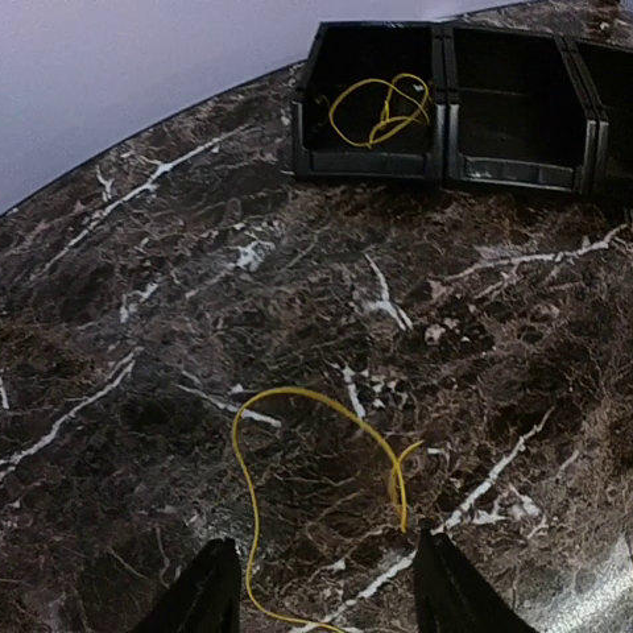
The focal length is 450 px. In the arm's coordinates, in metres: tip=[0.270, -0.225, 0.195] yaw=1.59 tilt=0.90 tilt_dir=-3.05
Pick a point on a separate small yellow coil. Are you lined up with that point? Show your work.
Separate small yellow coil: at (375, 108)
Going straight down, the gripper lands at: (355, 542)
Offset right in the image ~ 0.041 m
Offset up in the image ~ 0.382 m
Image right, in the arm's axes = (cos(yaw), sin(yaw)) = (cos(1.59), sin(1.59)) = (-0.019, 1.000)
Image up, in the arm's axes = (-sin(yaw), cos(yaw)) = (-1.000, -0.019)
Move = offset right * image right + offset up * image up = 0.041 * (-0.019, 1.000) + 0.382 * (-1.000, -0.019) = (-0.383, 0.034) m
Target = tip + move = (0.270, -0.225) + (-0.383, 0.034) = (-0.113, -0.191) m
Distance to move = sqrt((-0.383)**2 + 0.034**2) = 0.385 m
Lined up (within 0.02 m)? 0.385 >= 0.02, so no
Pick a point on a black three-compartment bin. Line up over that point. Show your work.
Black three-compartment bin: at (507, 165)
Going straight down, the gripper lands at: (355, 542)
Offset right in the image ~ 0.133 m
Offset up in the image ~ 0.252 m
Image right, in the arm's axes = (cos(yaw), sin(yaw)) = (cos(1.59), sin(1.59)) = (-0.019, 1.000)
Image up, in the arm's axes = (-sin(yaw), cos(yaw)) = (-1.000, -0.019)
Move = offset right * image right + offset up * image up = 0.133 * (-0.019, 1.000) + 0.252 * (-1.000, -0.019) = (-0.255, 0.128) m
Target = tip + move = (0.270, -0.225) + (-0.255, 0.128) = (0.015, -0.097) m
Distance to move = sqrt((-0.255)**2 + 0.128**2) = 0.285 m
Already lined up (within 0.02 m)? 0.285 >= 0.02, so no
